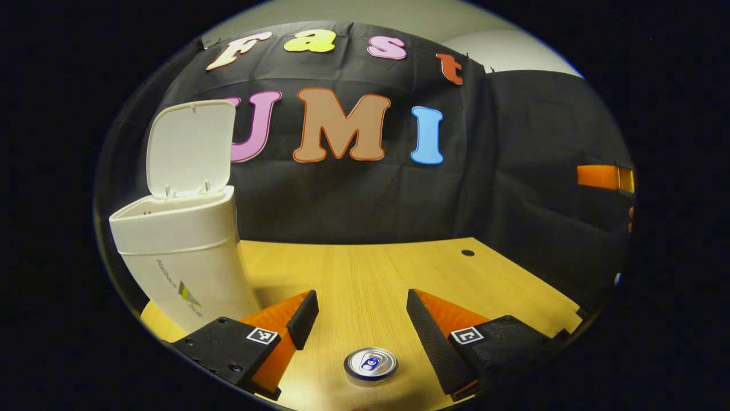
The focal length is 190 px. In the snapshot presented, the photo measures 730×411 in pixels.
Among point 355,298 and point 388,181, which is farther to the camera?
point 388,181

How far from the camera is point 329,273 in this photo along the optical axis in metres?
0.440

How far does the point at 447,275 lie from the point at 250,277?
0.530 m

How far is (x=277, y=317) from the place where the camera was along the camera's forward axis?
0.088 meters

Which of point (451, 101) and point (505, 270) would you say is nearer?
point (505, 270)

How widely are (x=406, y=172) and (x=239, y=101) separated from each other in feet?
2.343

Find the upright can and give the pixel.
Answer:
[370, 363]

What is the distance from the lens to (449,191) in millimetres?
698

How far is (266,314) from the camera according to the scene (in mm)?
88

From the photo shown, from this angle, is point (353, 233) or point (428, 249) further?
point (353, 233)

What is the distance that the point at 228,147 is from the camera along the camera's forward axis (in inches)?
9.47

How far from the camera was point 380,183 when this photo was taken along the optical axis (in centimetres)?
64.7

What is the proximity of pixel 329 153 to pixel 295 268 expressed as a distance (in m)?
0.419

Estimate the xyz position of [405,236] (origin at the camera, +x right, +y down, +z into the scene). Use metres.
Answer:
(0.173, 0.135, 0.740)

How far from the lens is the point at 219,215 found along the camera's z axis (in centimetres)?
15.3

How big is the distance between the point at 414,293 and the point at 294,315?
0.320 feet

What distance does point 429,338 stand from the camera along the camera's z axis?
0.075 m

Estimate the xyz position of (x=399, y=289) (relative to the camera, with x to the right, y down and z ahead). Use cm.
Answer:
(8.2, 22.0, 38.5)
